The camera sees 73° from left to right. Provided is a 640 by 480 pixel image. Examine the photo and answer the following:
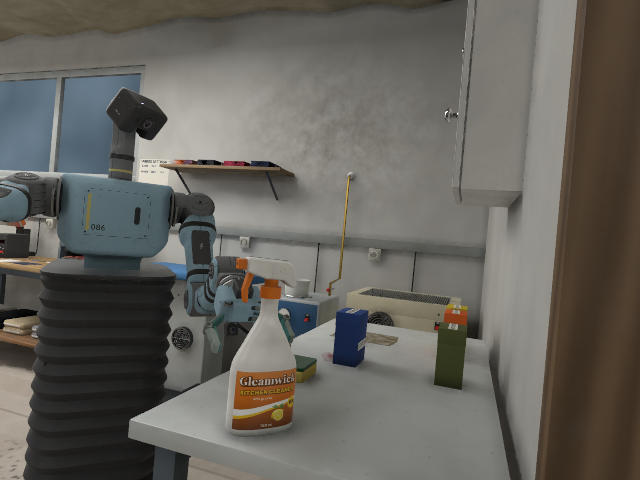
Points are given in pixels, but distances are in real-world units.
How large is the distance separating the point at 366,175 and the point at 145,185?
1.994 metres

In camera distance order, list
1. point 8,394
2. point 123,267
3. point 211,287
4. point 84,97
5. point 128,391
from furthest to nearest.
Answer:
point 84,97 > point 8,394 > point 123,267 > point 128,391 > point 211,287

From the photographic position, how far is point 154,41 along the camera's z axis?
361.4 centimetres

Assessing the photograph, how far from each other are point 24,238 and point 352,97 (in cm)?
295.2

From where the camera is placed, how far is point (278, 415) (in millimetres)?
664

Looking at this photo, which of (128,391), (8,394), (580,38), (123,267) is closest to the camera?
(580,38)

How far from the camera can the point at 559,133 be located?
0.573 metres

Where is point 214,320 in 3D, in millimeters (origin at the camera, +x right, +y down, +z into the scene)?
(-186, 142, 759)

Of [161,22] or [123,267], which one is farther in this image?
[161,22]

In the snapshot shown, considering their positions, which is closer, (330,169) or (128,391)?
(128,391)

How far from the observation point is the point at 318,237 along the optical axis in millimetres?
3054

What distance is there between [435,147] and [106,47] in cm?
300.3

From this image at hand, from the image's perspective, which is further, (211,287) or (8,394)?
(8,394)

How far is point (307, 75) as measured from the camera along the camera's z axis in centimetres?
315.3

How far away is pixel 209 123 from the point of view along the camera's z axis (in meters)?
3.416

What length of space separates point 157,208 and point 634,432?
110.8cm

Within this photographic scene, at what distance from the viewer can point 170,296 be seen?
3.752ft

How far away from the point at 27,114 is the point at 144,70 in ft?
4.727

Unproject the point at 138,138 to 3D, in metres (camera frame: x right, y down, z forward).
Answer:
(-1.546, -0.864, 3.666)

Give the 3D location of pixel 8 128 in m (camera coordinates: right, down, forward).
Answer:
(-3.069, -1.099, 4.241)

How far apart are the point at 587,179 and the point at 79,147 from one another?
4.354m

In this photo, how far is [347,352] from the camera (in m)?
1.063

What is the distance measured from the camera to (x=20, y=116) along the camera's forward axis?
4.191 m
